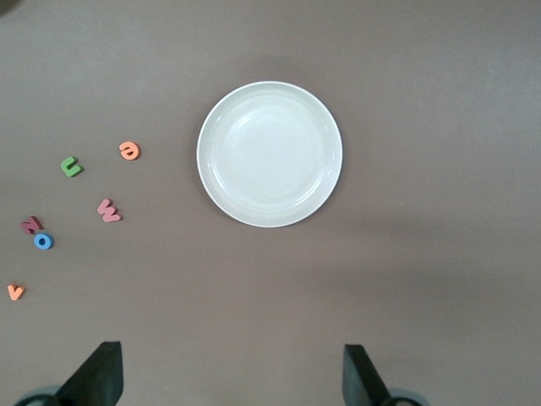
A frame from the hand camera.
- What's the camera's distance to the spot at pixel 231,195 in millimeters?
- 543mm
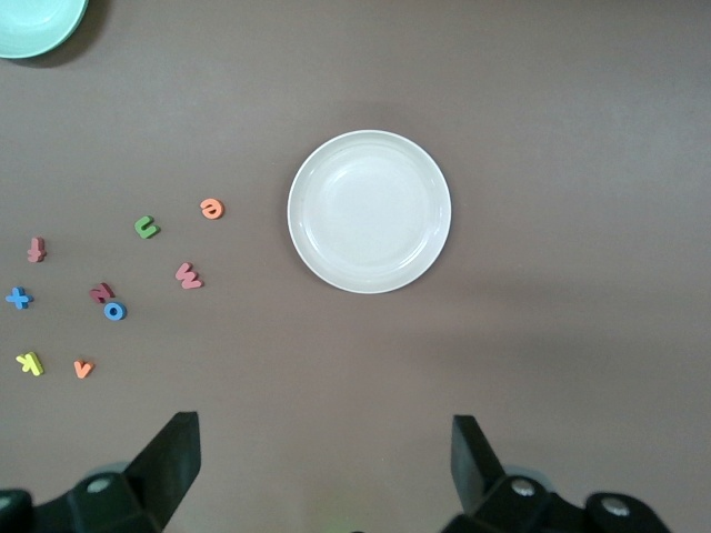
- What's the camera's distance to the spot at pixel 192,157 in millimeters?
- 540mm
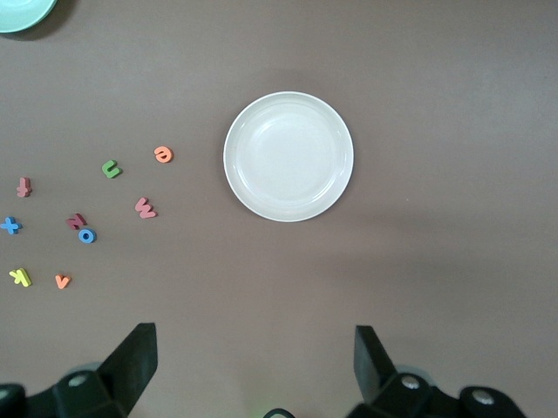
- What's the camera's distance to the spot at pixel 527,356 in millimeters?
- 604mm
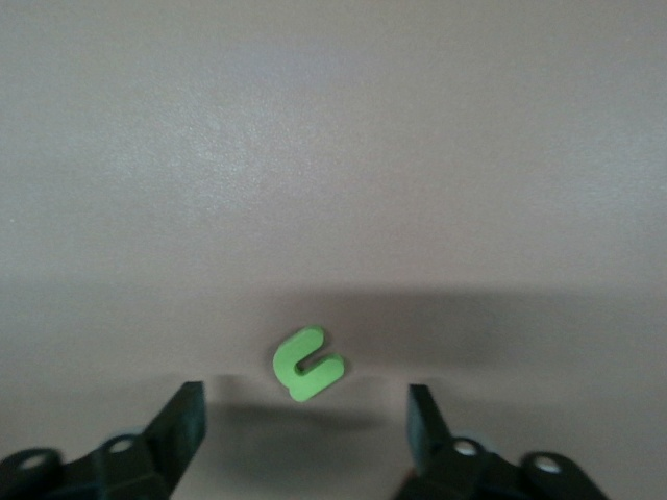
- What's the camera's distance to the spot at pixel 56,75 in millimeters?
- 168mm
